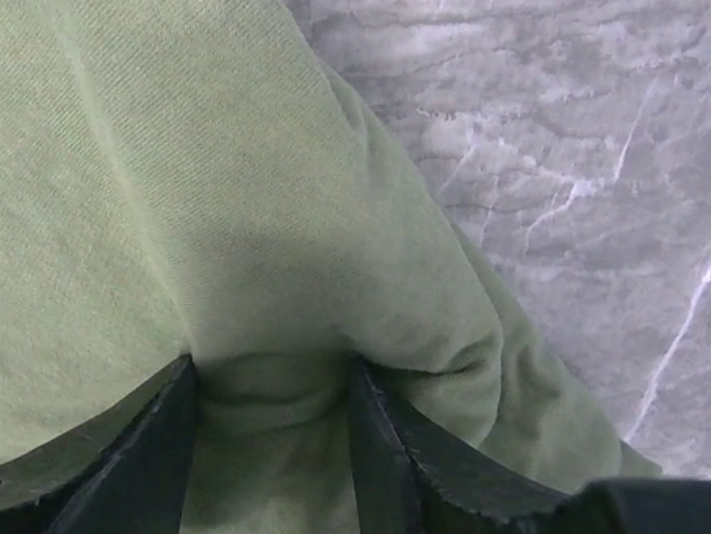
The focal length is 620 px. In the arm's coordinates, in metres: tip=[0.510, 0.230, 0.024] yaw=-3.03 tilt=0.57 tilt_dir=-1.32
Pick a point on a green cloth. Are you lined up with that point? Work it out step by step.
Green cloth: pixel (80, 165)
Spot straight below the gripper: (270, 372)
Gap right in the image: about -0.044 m
Gap up in the image: about 0.049 m
Image right, in the arm's axes = (cos(yaw), sin(yaw)) = (cos(-3.03), sin(-3.03)) = (-0.994, -0.111)
Image up, in the arm's axes = (-sin(yaw), cos(yaw)) = (0.111, -0.994)
Move = gap right * image right + gap up * image up = -0.044 * (-0.994, -0.111) + 0.049 * (0.111, -0.994) = (0.049, -0.044) m
Goal = tip + move = (0.510, 0.230) + (0.049, -0.044) = (0.559, 0.186) m
Length of the move = sqrt(0.049^2 + (-0.044)^2) = 0.066 m
Lined up (within 0.02 m)? 0.066 >= 0.02, so no
